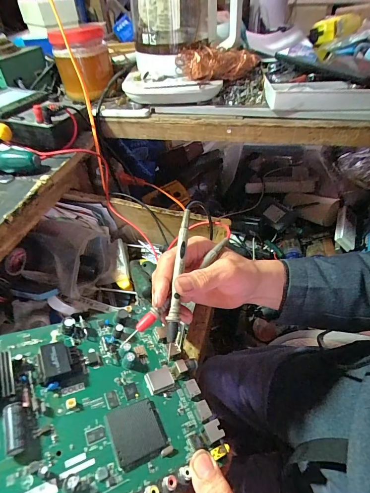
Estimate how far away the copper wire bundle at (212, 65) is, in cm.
49.7
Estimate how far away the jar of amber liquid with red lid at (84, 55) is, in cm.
52.0
